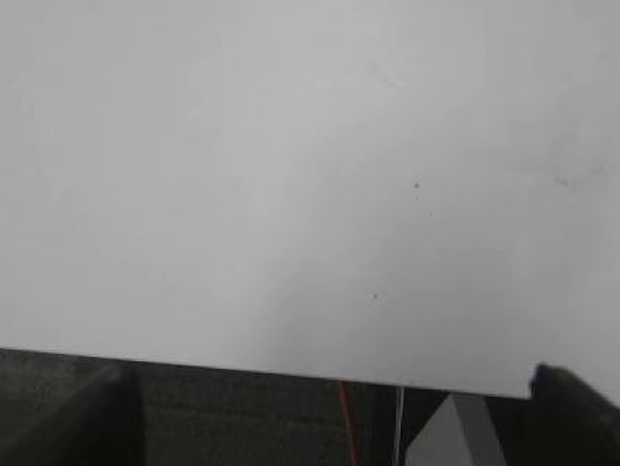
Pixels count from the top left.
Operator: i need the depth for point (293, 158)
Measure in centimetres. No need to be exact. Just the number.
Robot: 27
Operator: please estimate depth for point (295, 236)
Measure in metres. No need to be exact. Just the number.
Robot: 0.27
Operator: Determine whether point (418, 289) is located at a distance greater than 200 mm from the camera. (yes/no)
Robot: yes
